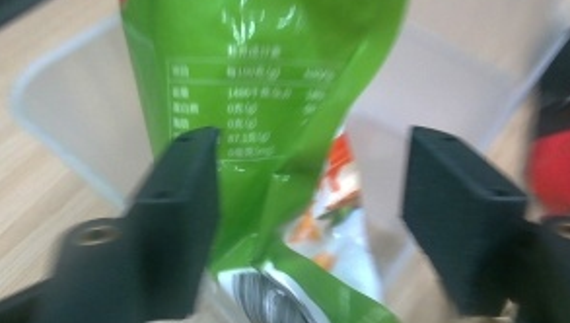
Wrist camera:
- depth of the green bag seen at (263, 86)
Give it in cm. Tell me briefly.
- The green bag seen at (263, 86) is at a depth of 14.0cm.
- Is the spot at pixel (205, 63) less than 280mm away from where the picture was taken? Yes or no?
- Yes.
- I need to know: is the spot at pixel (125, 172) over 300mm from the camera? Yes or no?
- No.
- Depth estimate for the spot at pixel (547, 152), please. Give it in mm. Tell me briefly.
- The spot at pixel (547, 152) is at a depth of 211mm.
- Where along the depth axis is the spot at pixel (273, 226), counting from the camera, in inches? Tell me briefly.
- The z-distance from the camera to the spot at pixel (273, 226) is 6.0in.
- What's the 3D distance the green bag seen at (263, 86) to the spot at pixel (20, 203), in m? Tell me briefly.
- Straight-line distance, the green bag seen at (263, 86) to the spot at pixel (20, 203): 0.179m.
